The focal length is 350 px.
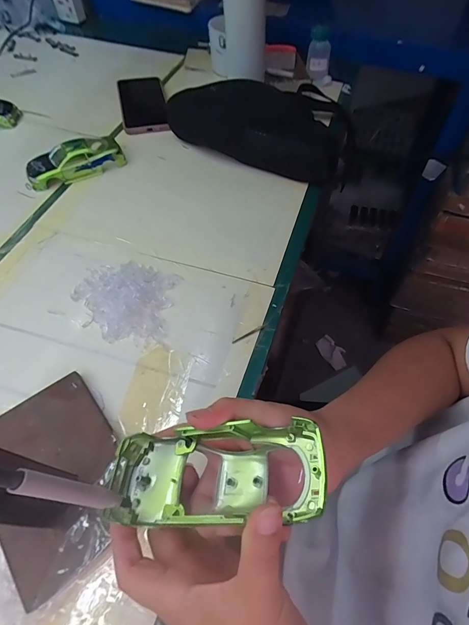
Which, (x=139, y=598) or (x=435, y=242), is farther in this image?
(x=435, y=242)

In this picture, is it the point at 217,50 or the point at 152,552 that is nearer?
the point at 152,552

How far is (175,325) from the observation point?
0.38 metres

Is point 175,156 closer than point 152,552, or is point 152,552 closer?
point 152,552

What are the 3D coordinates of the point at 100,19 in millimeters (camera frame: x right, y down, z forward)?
(-281, -630, 797)

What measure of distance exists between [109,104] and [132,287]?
0.40m

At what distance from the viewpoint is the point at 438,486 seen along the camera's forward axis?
0.26m

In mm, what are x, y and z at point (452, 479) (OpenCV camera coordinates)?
(171, 130, 249)

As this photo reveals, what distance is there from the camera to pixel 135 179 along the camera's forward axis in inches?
20.55

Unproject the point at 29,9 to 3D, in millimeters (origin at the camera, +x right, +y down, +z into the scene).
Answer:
(-402, -605, 758)

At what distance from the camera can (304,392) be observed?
43.37 inches

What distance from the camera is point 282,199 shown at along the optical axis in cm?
47.8

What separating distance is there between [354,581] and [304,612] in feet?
0.24

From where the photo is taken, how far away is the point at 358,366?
1.17 metres

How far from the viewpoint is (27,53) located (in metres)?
0.72

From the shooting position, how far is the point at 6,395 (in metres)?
0.35

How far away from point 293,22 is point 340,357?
921 millimetres

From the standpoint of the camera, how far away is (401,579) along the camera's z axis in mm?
257

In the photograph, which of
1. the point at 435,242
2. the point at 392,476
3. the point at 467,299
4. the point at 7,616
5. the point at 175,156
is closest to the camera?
the point at 7,616

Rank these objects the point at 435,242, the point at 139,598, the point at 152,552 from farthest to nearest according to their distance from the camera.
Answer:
1. the point at 435,242
2. the point at 152,552
3. the point at 139,598

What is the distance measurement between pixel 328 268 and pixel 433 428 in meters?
0.90

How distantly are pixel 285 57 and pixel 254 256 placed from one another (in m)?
0.47
